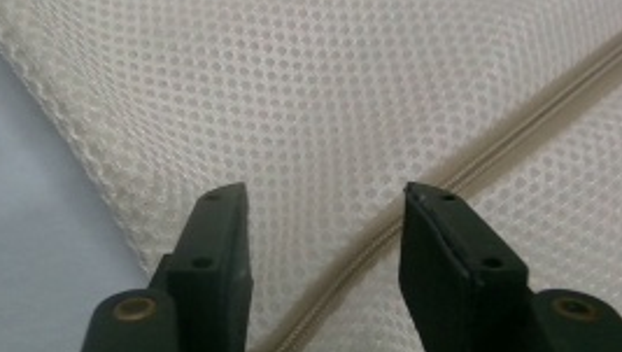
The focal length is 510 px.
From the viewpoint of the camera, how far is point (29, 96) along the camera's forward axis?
0.453 ft

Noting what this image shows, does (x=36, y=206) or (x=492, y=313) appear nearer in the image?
(x=492, y=313)

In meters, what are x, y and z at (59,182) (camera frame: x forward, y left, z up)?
(0.135, 0.069, -0.002)

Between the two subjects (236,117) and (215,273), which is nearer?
(215,273)

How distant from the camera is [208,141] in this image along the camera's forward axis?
0.476 ft

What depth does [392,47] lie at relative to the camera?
0.555ft

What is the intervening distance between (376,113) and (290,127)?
0.091 ft

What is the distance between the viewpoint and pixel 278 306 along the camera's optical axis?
12.5cm

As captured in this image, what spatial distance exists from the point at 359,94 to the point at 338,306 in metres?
0.069

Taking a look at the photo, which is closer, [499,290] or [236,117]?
[499,290]

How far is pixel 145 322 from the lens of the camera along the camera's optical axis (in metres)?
0.064

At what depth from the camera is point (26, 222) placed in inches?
5.05

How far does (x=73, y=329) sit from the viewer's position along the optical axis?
0.123 meters

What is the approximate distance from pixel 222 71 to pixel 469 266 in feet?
0.345

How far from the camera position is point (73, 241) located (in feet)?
0.431

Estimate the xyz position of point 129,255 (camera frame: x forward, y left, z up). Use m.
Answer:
(0.129, 0.048, -0.021)

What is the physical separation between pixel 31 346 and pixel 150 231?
0.042m
